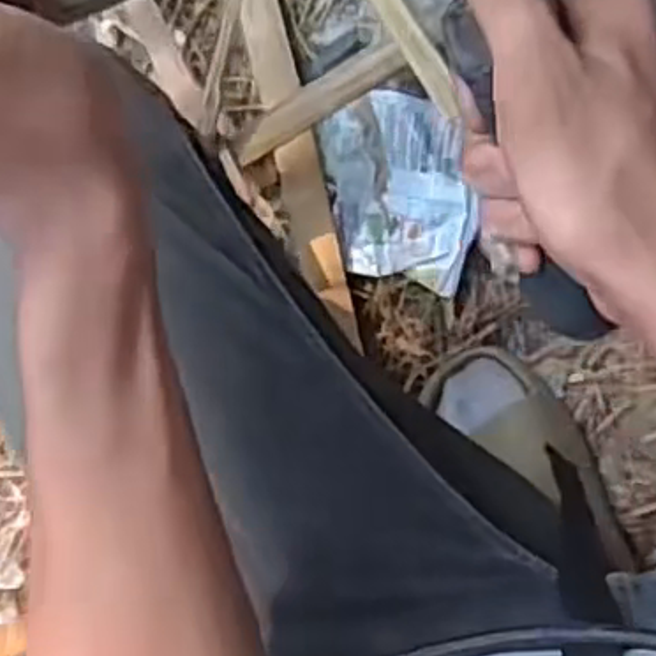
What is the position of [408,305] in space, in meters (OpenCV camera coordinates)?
(0.053, -0.016, 0.693)

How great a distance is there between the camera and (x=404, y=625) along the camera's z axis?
446mm

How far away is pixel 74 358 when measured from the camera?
30.1 cm

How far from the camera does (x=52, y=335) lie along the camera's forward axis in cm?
29.8

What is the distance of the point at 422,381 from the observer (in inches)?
27.35

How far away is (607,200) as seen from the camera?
276 mm

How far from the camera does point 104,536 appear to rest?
0.316m

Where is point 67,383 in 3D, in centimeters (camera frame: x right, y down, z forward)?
(-7.2, 1.4, 30.4)

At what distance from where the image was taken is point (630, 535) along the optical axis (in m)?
0.686

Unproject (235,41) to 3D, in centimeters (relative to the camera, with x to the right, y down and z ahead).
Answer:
(-6.1, -19.0, 68.8)

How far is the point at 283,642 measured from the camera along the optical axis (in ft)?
1.437

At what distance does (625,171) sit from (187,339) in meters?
0.220

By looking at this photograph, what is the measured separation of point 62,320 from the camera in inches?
11.66
